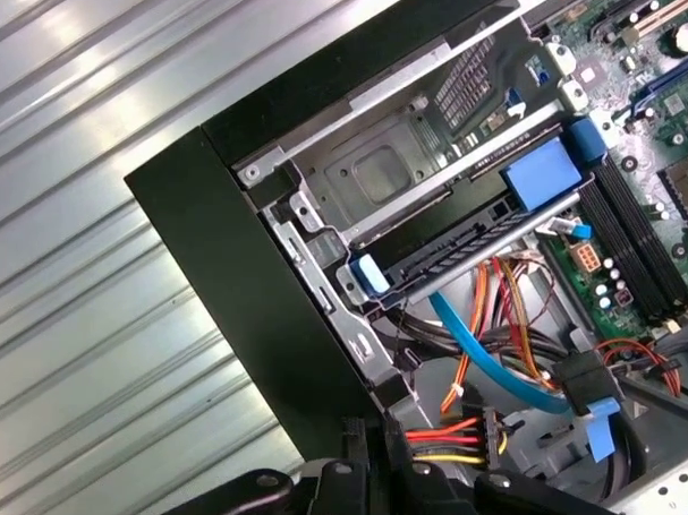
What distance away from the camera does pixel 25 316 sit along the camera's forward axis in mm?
344

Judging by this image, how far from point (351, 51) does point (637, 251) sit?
0.902ft

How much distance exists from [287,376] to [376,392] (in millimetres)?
36

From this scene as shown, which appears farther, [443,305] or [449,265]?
[443,305]

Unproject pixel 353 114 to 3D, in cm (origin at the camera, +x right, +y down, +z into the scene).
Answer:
(0.4, -5.5, 17.5)

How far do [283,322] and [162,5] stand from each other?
0.296 m

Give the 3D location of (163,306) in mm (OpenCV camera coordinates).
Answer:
(-139, 38, 346)

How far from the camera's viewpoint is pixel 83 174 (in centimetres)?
34.4

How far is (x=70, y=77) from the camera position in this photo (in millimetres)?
340

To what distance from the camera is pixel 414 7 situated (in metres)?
0.168

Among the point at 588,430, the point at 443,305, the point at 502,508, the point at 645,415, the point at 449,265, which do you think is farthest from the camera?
the point at 645,415

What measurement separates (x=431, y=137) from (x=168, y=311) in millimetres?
242

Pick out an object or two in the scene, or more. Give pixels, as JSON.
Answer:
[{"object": "blue ribbon cable", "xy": [485, 354]}]

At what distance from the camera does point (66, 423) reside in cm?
34.5

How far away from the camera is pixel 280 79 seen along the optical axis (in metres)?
0.167

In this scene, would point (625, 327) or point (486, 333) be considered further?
point (625, 327)

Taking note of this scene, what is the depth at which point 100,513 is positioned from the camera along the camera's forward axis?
1.132 feet

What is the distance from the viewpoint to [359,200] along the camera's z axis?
1.119 feet
